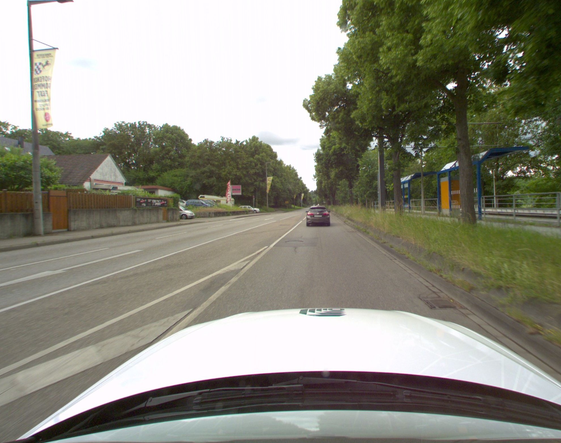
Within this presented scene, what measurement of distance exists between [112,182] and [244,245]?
1579 inches

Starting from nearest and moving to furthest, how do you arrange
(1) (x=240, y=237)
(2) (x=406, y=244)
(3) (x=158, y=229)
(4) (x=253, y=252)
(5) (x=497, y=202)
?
(2) (x=406, y=244) < (4) (x=253, y=252) < (1) (x=240, y=237) < (3) (x=158, y=229) < (5) (x=497, y=202)

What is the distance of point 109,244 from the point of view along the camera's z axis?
1249 centimetres

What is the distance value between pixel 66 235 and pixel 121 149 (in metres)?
59.2

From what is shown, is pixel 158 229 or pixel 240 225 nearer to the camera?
pixel 158 229

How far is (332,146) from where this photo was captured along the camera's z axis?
2967cm

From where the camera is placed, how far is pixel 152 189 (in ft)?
182

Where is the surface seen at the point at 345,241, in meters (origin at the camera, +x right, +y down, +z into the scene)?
(2.73, 0.82, 11.23)

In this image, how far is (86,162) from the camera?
41510 mm

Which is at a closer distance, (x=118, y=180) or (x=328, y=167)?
(x=328, y=167)

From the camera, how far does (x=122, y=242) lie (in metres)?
13.1

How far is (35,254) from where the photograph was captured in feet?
33.8

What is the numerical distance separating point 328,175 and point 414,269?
1402 inches

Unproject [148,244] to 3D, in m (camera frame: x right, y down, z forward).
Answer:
(-5.31, 0.89, 12.32)

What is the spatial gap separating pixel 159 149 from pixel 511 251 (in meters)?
70.9

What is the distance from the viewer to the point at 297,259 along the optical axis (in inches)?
310

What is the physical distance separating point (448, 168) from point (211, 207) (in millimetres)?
30998

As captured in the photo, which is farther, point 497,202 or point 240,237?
point 497,202

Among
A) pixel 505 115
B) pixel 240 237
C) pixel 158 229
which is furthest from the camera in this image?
pixel 158 229

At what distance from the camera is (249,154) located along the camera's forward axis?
63625 mm

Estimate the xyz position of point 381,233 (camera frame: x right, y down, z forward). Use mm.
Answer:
(4349, 512, 11340)

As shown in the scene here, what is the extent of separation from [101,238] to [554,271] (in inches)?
671

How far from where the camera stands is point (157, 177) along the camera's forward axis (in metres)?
62.3
